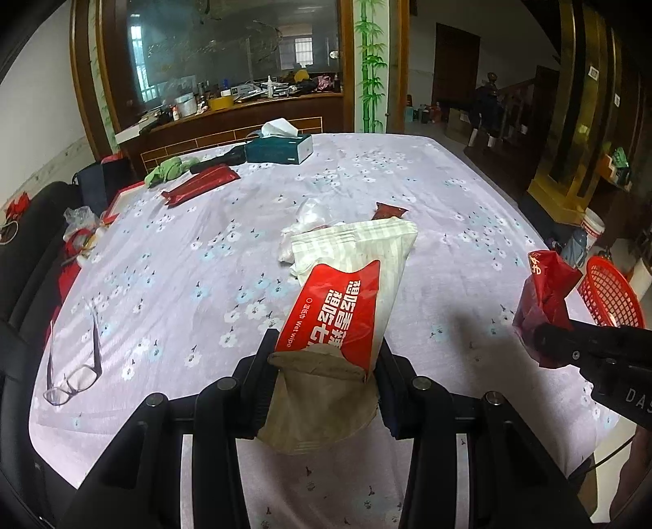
Question: Looking at this photo, what's the depth of the flowered tablecloth seen at x=183, y=252? Measure in cm. Number only.
Answer: 34.6

Question: What is the depth value of the red-and-white wet wipe pack seen at x=351, y=284? Measure in cm. Number only.
Answer: 11.3

Question: From this vantage point, how far off is the point at x=321, y=391? Measure in cm. Number only.
Answer: 8.6

Question: Distance of the point at x=532, y=346 from the lens? Measure in cm. Number only.
Answer: 11.8

Question: What margin of depth does the point at x=482, y=128 have over the point at x=530, y=360? Measure in cm. Number only.
Answer: 224.1

